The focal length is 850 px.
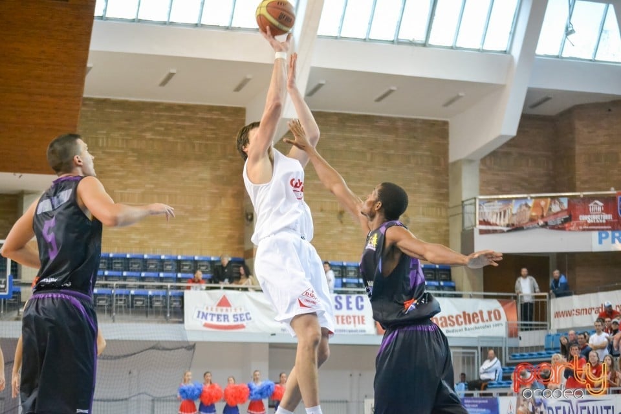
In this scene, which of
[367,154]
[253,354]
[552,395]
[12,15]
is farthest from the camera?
[367,154]

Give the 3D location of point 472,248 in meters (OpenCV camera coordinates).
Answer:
(5.40, 1.37, 28.17)

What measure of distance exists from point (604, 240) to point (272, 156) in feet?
71.9

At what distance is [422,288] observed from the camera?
6.31 m

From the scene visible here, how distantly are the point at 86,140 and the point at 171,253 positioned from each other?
474cm

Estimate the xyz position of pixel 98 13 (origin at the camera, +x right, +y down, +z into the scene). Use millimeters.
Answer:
(-6158, -5631, 24578)

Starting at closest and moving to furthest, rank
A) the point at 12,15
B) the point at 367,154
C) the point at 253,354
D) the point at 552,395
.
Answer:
the point at 552,395 → the point at 12,15 → the point at 253,354 → the point at 367,154

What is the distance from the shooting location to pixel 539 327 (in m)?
26.3

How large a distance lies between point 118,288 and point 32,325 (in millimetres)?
19876

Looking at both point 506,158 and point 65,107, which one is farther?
point 506,158

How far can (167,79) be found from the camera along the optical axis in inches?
1057

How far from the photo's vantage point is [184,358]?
24219 mm

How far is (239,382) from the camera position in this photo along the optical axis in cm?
2650

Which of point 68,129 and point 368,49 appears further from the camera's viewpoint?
point 368,49

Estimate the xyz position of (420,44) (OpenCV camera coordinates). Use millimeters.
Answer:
(3501, -5165, 26844)

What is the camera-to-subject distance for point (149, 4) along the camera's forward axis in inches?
984

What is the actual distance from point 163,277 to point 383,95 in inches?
373

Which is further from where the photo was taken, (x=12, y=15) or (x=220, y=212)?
(x=220, y=212)

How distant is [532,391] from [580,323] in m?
9.45

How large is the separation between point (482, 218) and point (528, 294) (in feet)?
10.0

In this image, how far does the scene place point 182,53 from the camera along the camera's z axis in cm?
2475

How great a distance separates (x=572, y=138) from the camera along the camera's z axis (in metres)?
30.7

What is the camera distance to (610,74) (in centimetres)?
2869
